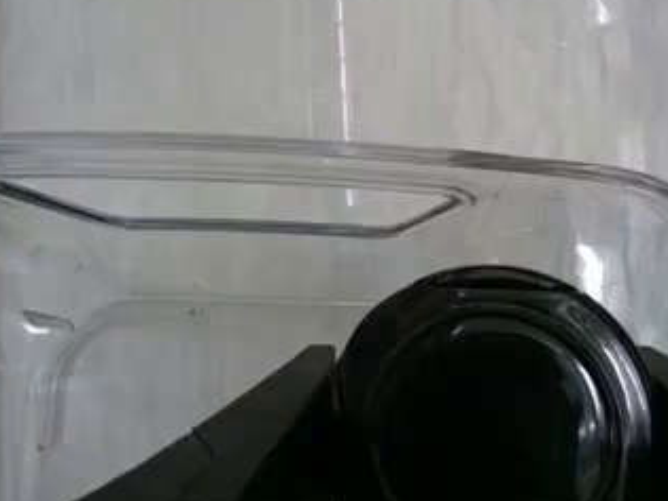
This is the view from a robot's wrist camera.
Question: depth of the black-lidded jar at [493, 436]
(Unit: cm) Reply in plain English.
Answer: Depth: 8.4 cm.

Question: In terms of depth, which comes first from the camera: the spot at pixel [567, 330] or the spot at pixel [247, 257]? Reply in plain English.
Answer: Going with the spot at pixel [567, 330].

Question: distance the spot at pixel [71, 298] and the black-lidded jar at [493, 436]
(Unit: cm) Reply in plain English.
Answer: The distance is about 15.9 cm.

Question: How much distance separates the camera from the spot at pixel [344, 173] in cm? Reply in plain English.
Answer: About 21.0 cm from the camera.

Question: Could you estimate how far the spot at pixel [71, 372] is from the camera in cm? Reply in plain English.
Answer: Estimated at 20.6 cm.

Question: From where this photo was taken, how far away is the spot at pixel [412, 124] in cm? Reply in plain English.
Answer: Depth: 21.0 cm.

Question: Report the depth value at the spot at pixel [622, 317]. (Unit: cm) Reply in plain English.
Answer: Somewhere near 19.3 cm.

